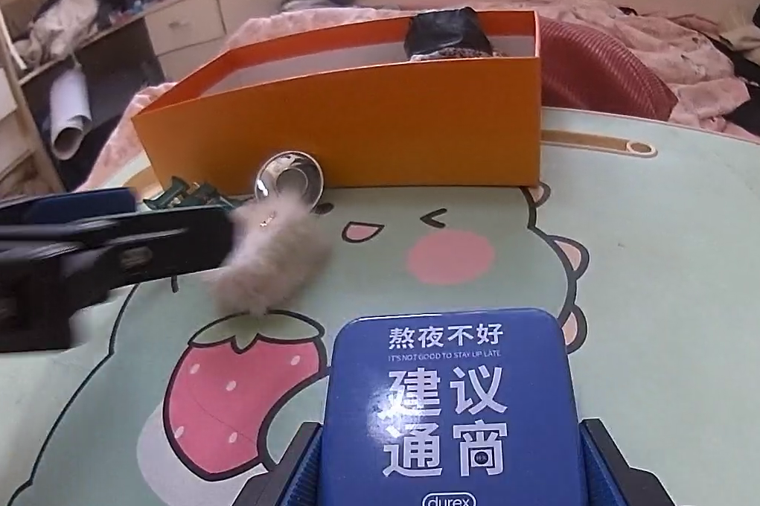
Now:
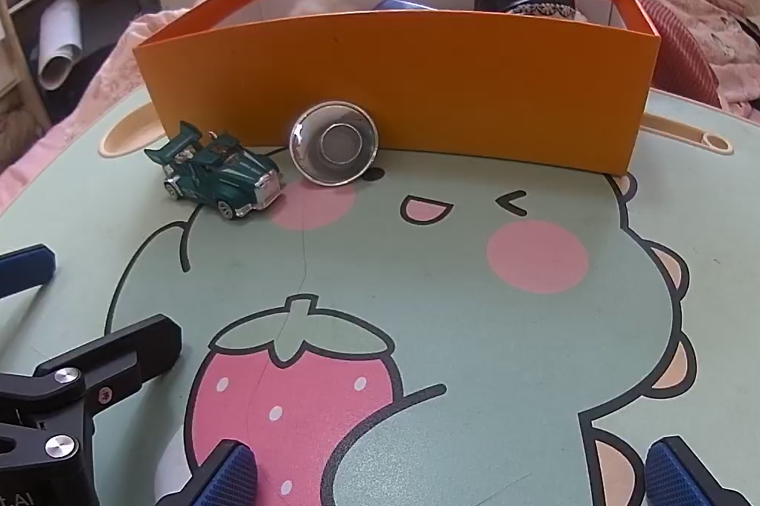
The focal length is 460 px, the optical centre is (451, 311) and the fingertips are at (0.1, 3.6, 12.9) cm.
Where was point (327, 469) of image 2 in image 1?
[264, 422]
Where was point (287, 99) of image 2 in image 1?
[255, 152]
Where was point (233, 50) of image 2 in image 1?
[213, 114]
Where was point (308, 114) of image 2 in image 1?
[269, 163]
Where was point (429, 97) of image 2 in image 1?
[362, 140]
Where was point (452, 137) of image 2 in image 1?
[387, 171]
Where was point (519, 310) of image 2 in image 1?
[428, 298]
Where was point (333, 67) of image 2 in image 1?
[287, 122]
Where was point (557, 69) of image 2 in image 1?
[458, 102]
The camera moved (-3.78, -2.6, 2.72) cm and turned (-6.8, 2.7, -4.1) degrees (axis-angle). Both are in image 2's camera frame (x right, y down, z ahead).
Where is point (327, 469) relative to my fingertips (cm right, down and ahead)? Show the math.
Same point in image 1: (264, 422)
Lens distortion: noticeable, but triangulation still works here
Corrected for the turn = (264, 422) rotated by (6.8, -2.7, 4.1) degrees = (237, 353)
Parallax in y = 353 - 469 = -116 px
Pixels from centre = 353 - 311 = 42 px
Depth = (focal length * move down - pixels from centre * move ahead) / parallax = (460 * (-2.6) - 42 * 2.72) / (-116) = (-1196 - 114.24) / (-116) = -1310.24 / (-116) = 11.3 cm
Right of the camera ≈ -3.3 cm
Down from the camera ≈ 4.2 cm
Offset = (right, down, depth) - fingertips = (-3.3, 4.2, 11.3) - (0.1, 3.6, 12.9) = (-3.4, 0.6, -1.6) cm
Between the fingers? maybe
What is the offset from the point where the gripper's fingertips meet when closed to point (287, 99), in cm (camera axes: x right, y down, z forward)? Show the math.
Same point in image 1: (255, 152)
Lens distortion: too large to triangulate
Depth by eye ≈ 17.9 cm
Right of the camera ≈ -7.3 cm
Down from the camera ≈ -9.4 cm
Offset = (right, down, depth) - fingertips = (-7.3, -9.4, 17.9) - (0.1, 3.6, 12.9) = (-7.4, -13.0, 5.0) cm
Between the fingers? no
